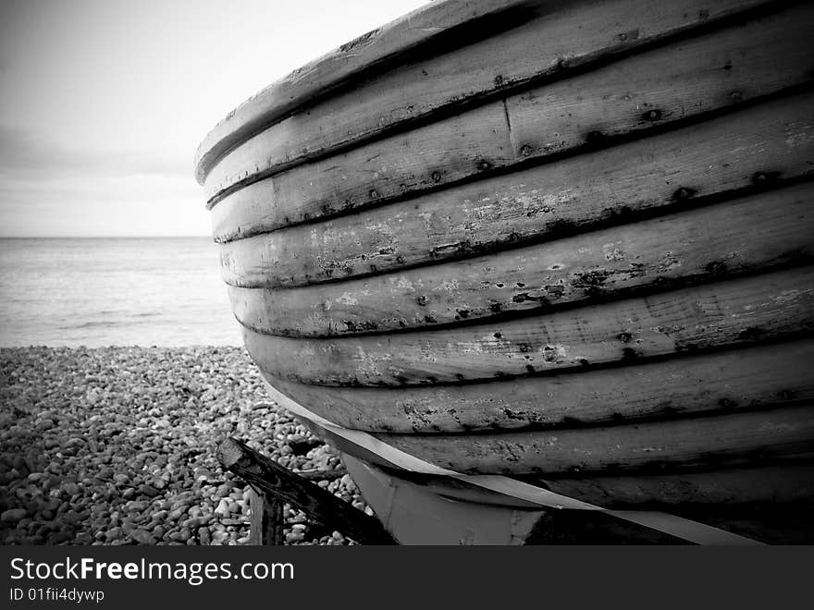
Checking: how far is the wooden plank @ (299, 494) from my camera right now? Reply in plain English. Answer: That's 1.88 meters.
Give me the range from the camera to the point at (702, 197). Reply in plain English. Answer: 1.19 meters from the camera.
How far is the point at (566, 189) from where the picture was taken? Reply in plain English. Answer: Roughly 1.25 meters from the viewpoint.
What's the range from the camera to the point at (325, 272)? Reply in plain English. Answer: Close to 1.53 meters.
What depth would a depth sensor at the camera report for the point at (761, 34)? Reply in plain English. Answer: Approximately 1.15 meters.
